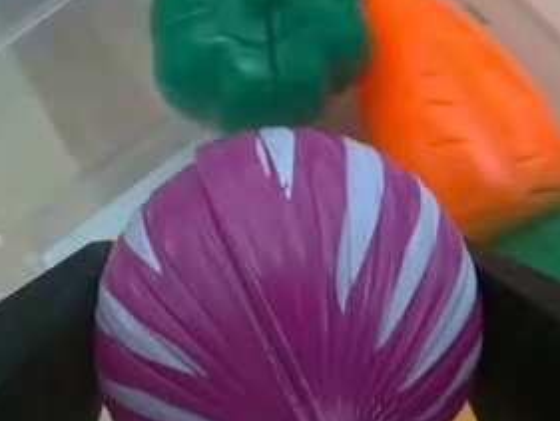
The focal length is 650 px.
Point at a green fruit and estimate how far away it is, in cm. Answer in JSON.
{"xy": [260, 34], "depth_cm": 13.1}
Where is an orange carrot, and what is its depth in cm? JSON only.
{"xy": [459, 118], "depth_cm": 13.2}
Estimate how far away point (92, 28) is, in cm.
20.1
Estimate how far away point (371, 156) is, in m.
0.083
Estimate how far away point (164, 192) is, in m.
0.084
